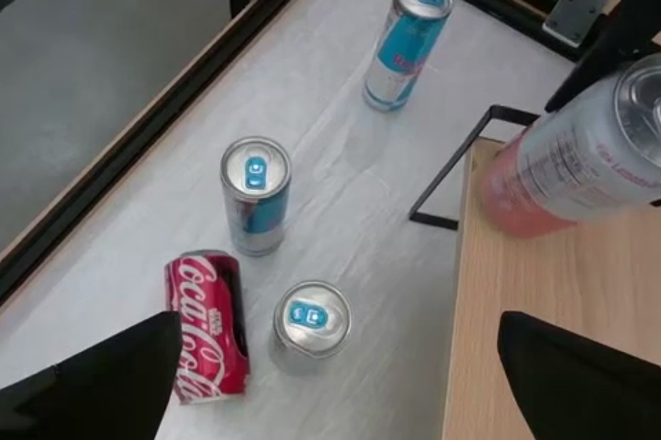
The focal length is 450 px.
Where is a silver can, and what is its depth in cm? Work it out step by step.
Position in the image: (255, 164)
Edge pixels: (225, 195), (288, 195)
Span in pixels = 288 - 225 = 63 px
Physical span: about 4.7 cm
Depth = focal length * physical span / span in pixels = 450 * 4.7 / 63 = 33.6 cm
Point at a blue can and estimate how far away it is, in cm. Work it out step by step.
Position in the image: (398, 43)
Edge pixels: (380, 39), (426, 60)
Span in pixels = sqrt((426 - 380)^2 + (60 - 39)^2) = 51 px
Physical span: about 5.0 cm
Depth = focal length * physical span / span in pixels = 450 * 5.0 / 51 = 44.1 cm
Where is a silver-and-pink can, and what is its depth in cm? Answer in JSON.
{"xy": [625, 146], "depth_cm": 18.8}
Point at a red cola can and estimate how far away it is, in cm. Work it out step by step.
Position in the image: (203, 281)
Edge pixels: (200, 250), (213, 399)
Span in pixels = sqrt((213 - 200)^2 + (399 - 250)^2) = 150 px
Physical span: about 11.9 cm
Depth = focal length * physical span / span in pixels = 450 * 11.9 / 150 = 35.7 cm
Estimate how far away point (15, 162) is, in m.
1.366
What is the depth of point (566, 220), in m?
0.257
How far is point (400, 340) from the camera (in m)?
0.427
